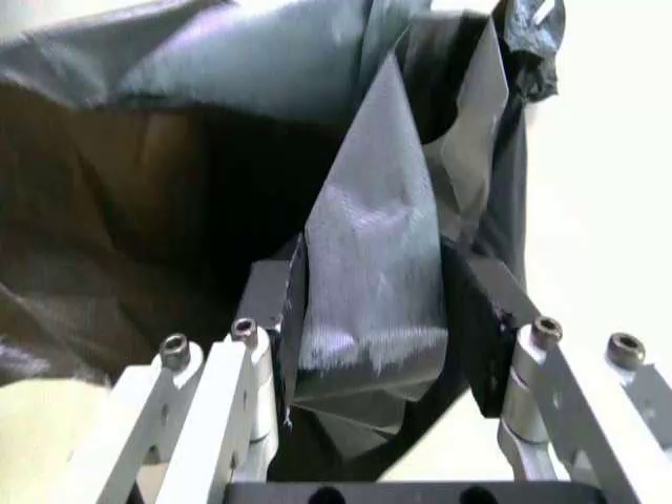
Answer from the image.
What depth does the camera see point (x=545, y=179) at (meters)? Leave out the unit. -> 0.295
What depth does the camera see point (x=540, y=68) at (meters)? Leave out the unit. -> 0.273
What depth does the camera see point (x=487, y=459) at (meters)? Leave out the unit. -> 0.300
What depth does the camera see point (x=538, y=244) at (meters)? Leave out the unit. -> 0.295
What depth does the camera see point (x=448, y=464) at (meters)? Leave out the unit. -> 0.309
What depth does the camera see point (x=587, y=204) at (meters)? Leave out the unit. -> 0.285
